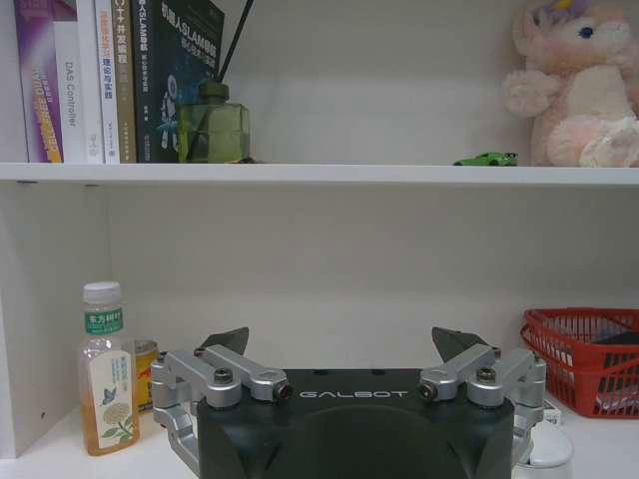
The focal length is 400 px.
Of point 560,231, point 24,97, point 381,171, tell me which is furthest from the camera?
point 560,231

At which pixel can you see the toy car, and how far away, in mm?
[486, 159], 507 mm

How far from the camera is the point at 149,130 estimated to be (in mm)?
474

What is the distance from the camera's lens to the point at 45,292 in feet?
1.697

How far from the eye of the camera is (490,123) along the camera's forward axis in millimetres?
664

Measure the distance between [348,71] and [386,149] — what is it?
0.142 meters

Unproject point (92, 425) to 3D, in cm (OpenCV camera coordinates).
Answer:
(-27.0, 21.5, 46.4)

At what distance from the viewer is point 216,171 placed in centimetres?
44.0

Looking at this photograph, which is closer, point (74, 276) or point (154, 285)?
point (74, 276)

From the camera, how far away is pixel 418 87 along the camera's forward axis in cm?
65.5

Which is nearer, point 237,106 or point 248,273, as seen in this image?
point 237,106

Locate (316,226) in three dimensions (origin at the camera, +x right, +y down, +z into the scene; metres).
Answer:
(-0.007, -0.033, 0.678)

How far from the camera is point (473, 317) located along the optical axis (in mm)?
706

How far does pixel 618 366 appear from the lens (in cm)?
52.3

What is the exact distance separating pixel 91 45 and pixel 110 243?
329 mm

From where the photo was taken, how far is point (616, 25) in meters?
0.543

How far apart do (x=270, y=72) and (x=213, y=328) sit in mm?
448

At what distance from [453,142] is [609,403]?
0.453 m

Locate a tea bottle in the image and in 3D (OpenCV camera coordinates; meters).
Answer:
(107, 366), at (-0.251, 0.144, 0.463)
